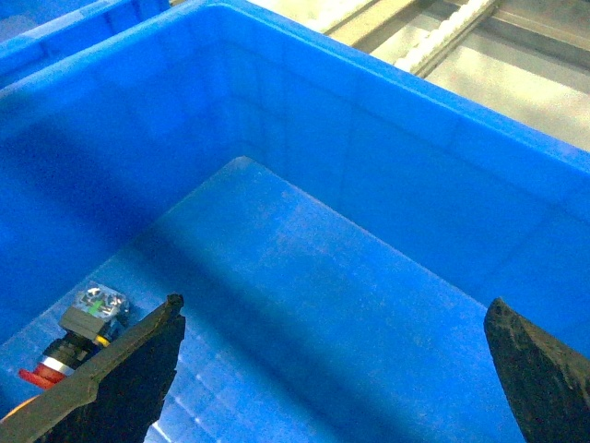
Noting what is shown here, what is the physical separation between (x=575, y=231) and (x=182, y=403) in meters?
0.280

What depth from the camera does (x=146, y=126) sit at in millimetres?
286

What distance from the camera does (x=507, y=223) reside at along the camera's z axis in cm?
23.2

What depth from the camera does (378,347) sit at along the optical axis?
0.954ft

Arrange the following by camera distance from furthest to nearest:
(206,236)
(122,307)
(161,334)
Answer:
(206,236)
(122,307)
(161,334)

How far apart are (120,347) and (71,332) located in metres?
0.229

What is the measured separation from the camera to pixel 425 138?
0.231 m

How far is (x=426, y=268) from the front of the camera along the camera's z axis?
32.2cm

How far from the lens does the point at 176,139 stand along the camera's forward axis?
12.45 inches

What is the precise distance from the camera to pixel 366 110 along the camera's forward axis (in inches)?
9.69

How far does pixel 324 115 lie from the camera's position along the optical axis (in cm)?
27.4

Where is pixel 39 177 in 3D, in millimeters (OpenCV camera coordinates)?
(-172, -35, 242)

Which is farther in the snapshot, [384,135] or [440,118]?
[384,135]

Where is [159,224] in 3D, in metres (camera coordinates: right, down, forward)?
(-0.133, -0.005, 0.350)

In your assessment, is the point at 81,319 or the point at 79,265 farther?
the point at 79,265

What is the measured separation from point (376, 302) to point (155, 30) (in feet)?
0.864

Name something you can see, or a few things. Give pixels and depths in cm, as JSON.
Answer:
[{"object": "blue box", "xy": [369, 120], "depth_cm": 25.0}, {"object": "red button", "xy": [78, 332], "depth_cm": 26.0}]

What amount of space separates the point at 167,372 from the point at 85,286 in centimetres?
27.1
